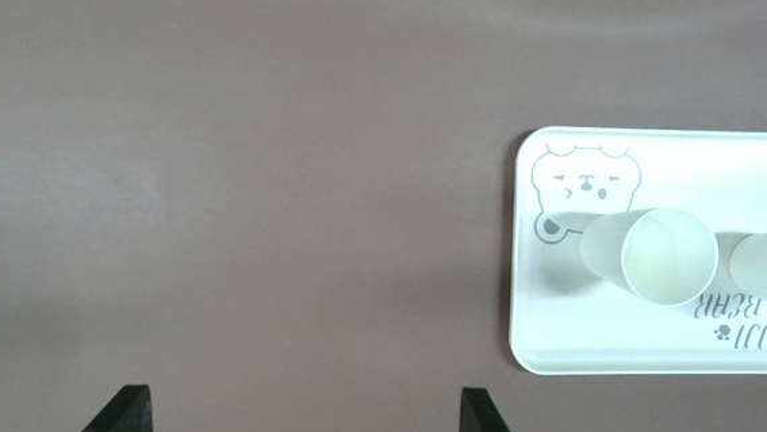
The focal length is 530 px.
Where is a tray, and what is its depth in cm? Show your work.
Pixel: (575, 325)
Endpoints: (638, 130), (638, 373)
Span in the image = 373 - 130 = 243 px
Physical span ≈ 22.3 cm
Depth = focal length × physical span / span in the image = 530 × 22.3 / 243 = 48.6 cm
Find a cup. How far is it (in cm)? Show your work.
Pixel: (654, 252)
Endpoints: (649, 210), (649, 301)
Span in the image = 301 - 210 = 91 px
Physical span ≈ 7.7 cm
Depth = focal length × physical span / span in the image = 530 × 7.7 / 91 = 44.8 cm
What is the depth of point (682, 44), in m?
0.474
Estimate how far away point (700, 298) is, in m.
0.485
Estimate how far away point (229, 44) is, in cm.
45.2
